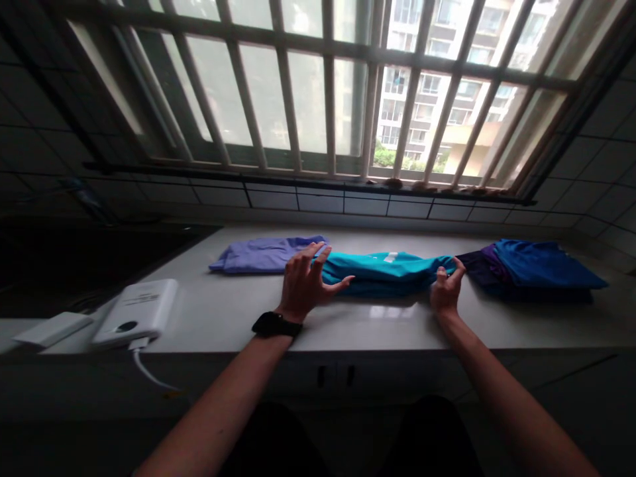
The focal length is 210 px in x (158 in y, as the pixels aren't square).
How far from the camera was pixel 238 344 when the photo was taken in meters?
0.380

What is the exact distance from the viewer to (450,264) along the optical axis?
1.258 ft

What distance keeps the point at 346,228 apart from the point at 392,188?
0.245 m

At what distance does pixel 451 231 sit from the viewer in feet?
2.308

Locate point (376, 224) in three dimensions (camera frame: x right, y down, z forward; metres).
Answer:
(0.208, -0.070, 0.736)

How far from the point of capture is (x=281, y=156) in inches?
26.61

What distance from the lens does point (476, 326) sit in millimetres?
359

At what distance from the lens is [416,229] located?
28.37 inches

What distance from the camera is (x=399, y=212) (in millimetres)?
688

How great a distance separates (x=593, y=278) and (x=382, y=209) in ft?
1.967

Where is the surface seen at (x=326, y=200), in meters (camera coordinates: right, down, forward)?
(0.030, -0.167, 0.716)

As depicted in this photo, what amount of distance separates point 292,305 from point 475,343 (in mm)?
298

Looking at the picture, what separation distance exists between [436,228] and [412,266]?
398 mm

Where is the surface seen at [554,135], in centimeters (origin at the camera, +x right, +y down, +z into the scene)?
(63.5, -38.6, 42.5)

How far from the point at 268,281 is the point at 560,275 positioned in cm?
64.6

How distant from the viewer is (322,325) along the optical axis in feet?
1.261

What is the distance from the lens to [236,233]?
725 millimetres
